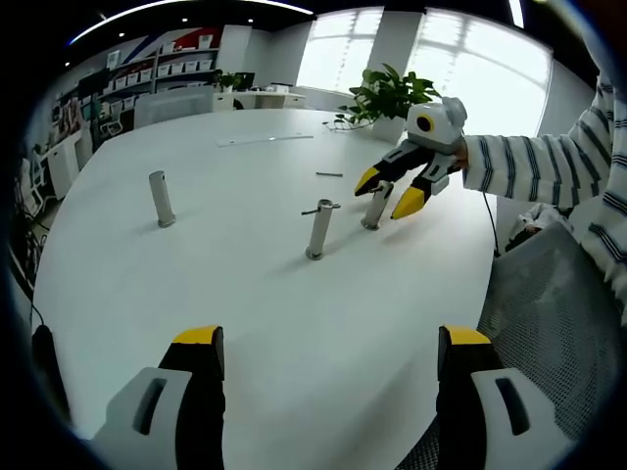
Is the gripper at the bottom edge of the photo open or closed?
The gripper at the bottom edge is open, with its two fingers spread apart.

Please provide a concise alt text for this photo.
A wide-angle view of a white table with small metal cylinders on it, as a person in a striped sleeve uses a yellow-tipped gripper at the right.

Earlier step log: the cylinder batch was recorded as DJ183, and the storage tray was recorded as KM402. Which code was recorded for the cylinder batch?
DJ183

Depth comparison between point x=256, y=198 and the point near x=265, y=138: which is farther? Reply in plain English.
Of point x=256, y=198 and the point near x=265, y=138, the camera is farther from the point near x=265, y=138.

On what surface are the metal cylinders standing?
The metal cylinders are standing on the white table.

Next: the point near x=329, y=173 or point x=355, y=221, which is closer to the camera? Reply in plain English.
Of the point near x=329, y=173 and point x=355, y=221, nearest the camera position is point x=355, y=221.

